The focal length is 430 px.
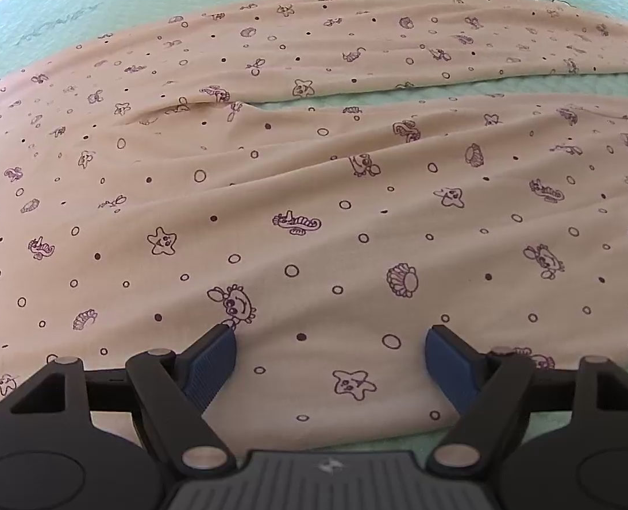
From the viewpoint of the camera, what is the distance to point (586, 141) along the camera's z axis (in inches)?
8.24

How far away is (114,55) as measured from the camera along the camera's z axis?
0.319 metres

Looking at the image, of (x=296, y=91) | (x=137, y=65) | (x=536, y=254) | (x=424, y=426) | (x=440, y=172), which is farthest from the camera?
(x=137, y=65)

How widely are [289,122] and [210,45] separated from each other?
0.144 m

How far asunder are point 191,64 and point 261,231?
17.9 centimetres

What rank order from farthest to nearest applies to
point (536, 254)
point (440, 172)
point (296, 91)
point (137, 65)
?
point (137, 65) → point (296, 91) → point (440, 172) → point (536, 254)

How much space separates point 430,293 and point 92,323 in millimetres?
137

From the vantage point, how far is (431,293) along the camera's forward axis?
0.157m

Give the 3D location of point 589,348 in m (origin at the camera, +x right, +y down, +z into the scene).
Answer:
(0.104, 0.037, 0.136)

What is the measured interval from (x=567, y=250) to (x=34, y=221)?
264 millimetres

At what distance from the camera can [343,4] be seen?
33.3 cm

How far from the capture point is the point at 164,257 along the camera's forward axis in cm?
17.8

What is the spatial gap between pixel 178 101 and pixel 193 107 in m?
0.010

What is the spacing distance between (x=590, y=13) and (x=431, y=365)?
47.2 centimetres

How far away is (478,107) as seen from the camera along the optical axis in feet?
0.750

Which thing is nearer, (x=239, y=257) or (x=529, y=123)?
(x=239, y=257)

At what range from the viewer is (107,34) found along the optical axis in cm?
35.2

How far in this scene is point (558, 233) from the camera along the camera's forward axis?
170 millimetres

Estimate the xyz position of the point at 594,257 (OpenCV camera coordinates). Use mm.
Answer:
(124, 2, 161)

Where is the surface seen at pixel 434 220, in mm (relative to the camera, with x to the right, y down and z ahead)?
(52, -15, 180)

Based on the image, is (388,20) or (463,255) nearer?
(463,255)

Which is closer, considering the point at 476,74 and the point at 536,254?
the point at 536,254

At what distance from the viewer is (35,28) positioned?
427mm
